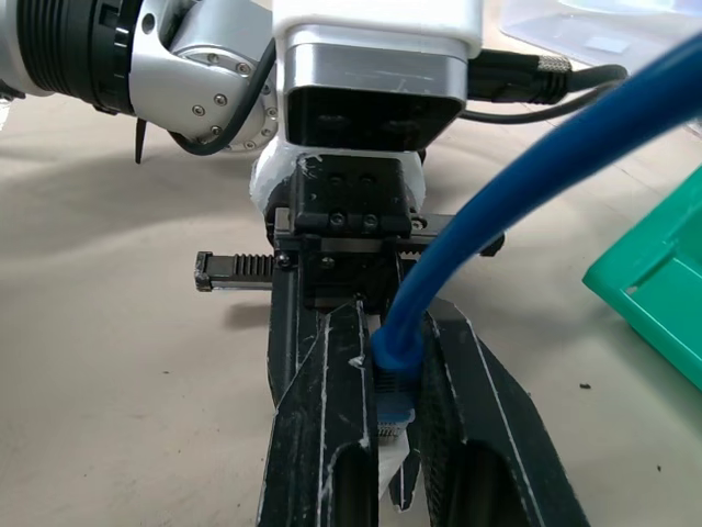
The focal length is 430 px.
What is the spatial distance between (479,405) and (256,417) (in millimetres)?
89

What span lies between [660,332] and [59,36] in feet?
0.757

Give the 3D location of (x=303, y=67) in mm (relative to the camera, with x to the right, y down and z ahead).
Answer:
(-8, -40, 88)

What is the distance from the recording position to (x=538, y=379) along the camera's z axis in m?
0.147

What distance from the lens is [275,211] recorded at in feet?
0.458

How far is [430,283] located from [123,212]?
0.189 m

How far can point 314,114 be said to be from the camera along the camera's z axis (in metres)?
0.101

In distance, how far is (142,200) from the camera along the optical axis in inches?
8.40

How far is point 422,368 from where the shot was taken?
7.6 centimetres

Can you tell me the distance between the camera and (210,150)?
185mm

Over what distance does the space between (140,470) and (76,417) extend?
0.097 feet

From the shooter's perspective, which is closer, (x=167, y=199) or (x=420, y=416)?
(x=420, y=416)

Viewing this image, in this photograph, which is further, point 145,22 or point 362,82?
point 145,22

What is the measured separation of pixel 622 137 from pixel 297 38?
6.7 cm

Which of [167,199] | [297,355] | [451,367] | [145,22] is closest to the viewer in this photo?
[451,367]

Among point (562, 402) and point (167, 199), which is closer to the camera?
point (562, 402)

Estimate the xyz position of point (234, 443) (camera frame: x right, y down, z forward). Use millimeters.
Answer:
(-33, 54, 129)

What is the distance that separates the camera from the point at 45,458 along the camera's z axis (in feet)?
0.410

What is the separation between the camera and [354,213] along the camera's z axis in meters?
0.122

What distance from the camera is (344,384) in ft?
0.219

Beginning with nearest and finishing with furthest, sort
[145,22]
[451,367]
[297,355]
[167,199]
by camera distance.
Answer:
1. [451,367]
2. [297,355]
3. [145,22]
4. [167,199]

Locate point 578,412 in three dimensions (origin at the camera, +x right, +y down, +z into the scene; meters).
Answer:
(0.075, 0.048, 0.138)
